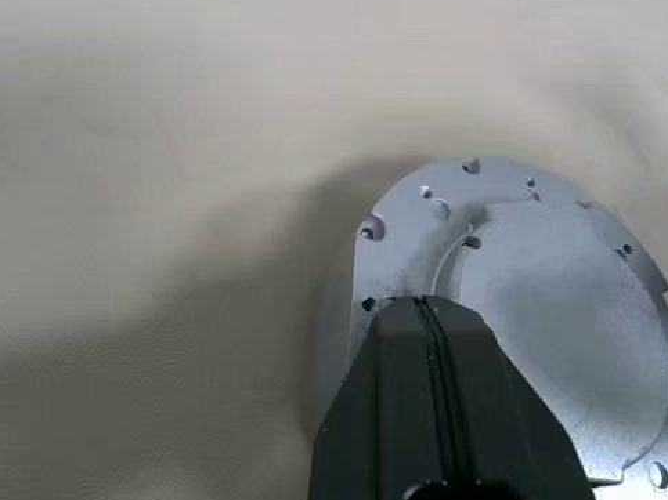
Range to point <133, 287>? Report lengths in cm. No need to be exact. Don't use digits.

Twelve centimetres

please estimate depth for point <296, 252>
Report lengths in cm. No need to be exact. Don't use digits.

Fourteen centimetres

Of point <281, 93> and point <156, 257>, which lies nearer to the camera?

Point <156, 257>

